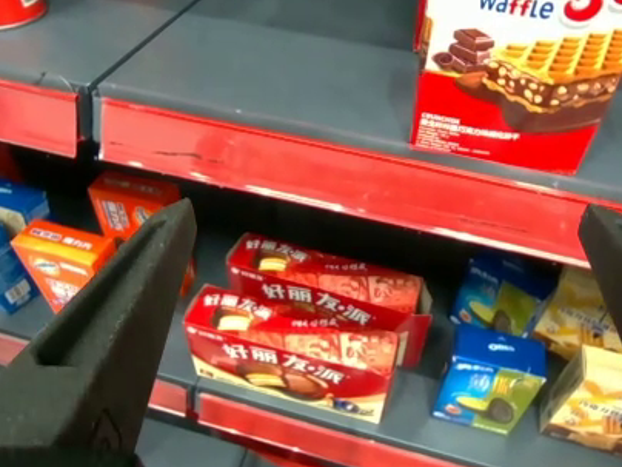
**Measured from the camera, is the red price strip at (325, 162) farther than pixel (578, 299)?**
No.

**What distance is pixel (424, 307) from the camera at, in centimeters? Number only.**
60.3

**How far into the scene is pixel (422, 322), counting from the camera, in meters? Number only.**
0.600

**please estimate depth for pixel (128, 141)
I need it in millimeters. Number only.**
324

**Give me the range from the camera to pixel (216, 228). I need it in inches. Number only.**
31.2

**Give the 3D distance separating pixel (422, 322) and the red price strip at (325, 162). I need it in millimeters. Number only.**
360

